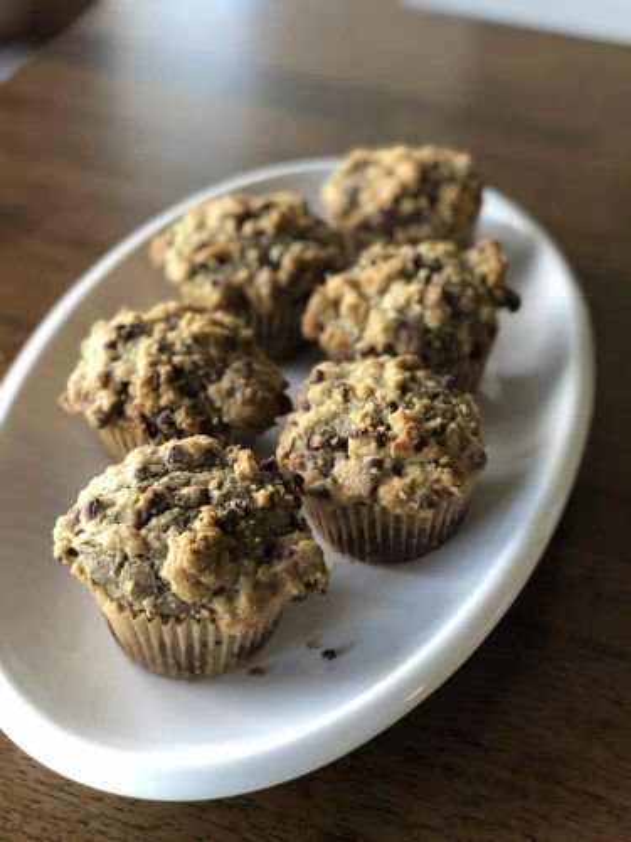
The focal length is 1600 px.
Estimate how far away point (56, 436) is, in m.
0.60
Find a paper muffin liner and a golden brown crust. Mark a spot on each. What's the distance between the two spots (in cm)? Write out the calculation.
Paper muffin liner: pixel (180, 640), depth ≈ 51.4 cm
Golden brown crust: pixel (192, 534), depth ≈ 50.2 cm
Gap in the image plane ≈ 3.5 cm
Depth gap = 51.4 - 50.2 = 1.2 cm
Distance = √(gap in the image plane² + depth gap²) = √(3.5² + 1.2²) = 3.7 cm
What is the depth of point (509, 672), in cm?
54.3
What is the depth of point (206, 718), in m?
0.52
